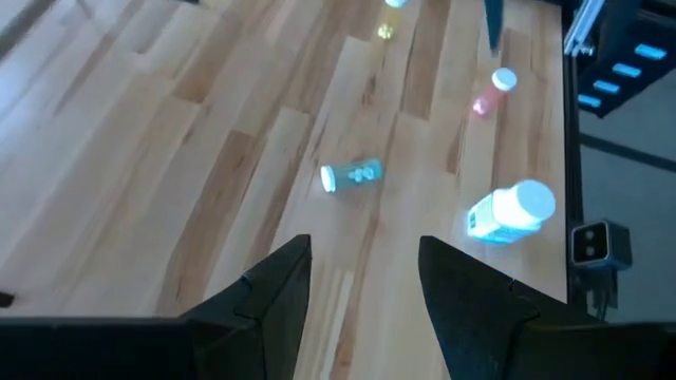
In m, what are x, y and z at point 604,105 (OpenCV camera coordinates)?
(0.528, -0.176, 0.676)

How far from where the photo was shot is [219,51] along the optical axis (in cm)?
43.0

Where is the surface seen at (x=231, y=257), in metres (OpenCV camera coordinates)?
(-0.107, 0.063, 0.338)

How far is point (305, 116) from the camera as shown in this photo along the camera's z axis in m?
0.410

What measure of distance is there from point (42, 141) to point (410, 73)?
0.432m

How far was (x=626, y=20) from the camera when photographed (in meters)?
0.538

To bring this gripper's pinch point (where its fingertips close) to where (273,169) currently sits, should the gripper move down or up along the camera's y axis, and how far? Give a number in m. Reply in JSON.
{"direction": "up", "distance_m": 0.045}

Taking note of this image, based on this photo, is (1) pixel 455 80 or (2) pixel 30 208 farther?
(1) pixel 455 80

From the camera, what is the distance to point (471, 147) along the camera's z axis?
1.394 feet

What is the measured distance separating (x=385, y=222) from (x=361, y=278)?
0.066 m

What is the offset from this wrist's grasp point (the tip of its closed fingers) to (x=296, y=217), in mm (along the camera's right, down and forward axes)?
(-57, 7, 252)

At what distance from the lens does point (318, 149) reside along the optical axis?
39.5 centimetres

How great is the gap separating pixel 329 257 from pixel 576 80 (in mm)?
450

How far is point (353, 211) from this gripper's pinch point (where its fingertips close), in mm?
263

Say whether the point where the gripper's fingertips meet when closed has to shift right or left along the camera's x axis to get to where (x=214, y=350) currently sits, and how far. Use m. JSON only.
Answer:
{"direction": "left", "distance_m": 0.025}

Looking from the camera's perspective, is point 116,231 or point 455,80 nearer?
point 116,231

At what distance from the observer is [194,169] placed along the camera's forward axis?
366mm

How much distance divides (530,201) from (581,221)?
14.4 cm

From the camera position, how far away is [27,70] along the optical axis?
0.383 m

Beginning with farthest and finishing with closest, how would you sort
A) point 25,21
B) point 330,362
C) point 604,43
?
1. point 604,43
2. point 25,21
3. point 330,362

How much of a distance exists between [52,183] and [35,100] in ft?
0.345

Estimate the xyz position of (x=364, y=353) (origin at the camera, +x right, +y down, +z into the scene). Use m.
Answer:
(0.023, 0.152, 0.323)

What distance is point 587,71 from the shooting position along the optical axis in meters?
0.617

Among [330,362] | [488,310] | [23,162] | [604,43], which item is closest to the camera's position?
[488,310]

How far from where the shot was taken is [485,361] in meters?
0.069

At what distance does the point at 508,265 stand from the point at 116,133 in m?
0.451

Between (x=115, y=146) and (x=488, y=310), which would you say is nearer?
(x=488, y=310)
